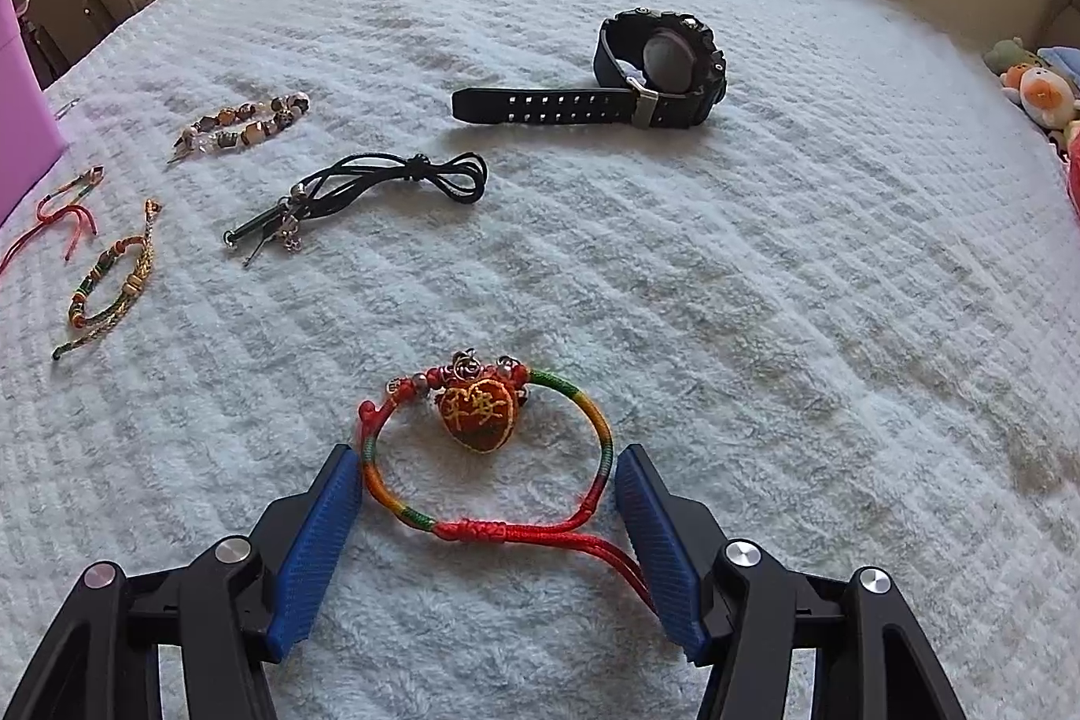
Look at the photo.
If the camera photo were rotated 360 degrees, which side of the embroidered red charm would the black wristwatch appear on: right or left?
Right.
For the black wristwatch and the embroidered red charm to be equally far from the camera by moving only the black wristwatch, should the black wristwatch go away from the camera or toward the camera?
Toward the camera.
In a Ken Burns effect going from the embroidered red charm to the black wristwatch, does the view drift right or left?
Right.
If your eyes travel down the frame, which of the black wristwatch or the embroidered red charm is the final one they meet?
The embroidered red charm.
